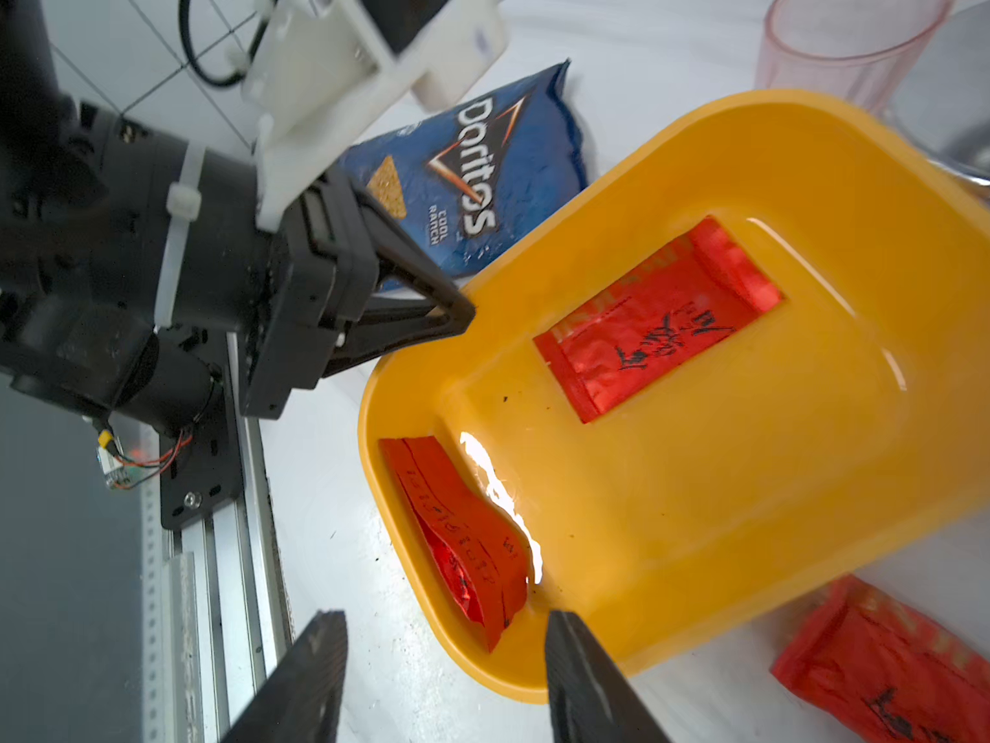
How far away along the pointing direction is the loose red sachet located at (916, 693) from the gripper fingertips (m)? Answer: about 0.039 meters
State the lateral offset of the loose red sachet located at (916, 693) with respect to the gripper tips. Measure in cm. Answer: right: 17.8 centimeters
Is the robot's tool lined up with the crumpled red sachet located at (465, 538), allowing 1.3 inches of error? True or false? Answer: false
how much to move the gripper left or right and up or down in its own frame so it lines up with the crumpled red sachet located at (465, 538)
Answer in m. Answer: right: 0.007 meters / down: 0.075 meters
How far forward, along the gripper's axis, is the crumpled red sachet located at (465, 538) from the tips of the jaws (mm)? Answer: about 104 millimeters
